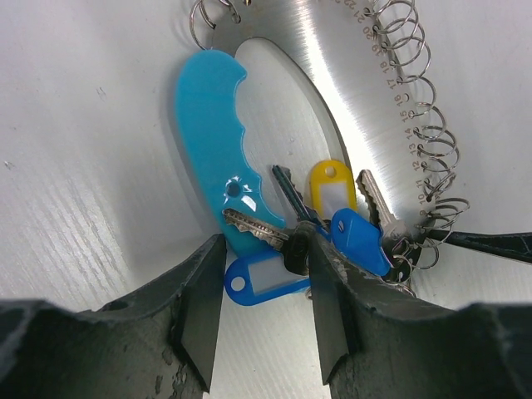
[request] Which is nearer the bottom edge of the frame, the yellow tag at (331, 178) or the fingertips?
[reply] the fingertips
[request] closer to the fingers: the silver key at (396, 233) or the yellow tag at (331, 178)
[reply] the yellow tag
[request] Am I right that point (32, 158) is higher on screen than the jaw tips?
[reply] yes
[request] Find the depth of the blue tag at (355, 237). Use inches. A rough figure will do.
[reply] 6 in
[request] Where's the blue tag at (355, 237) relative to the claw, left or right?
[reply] right
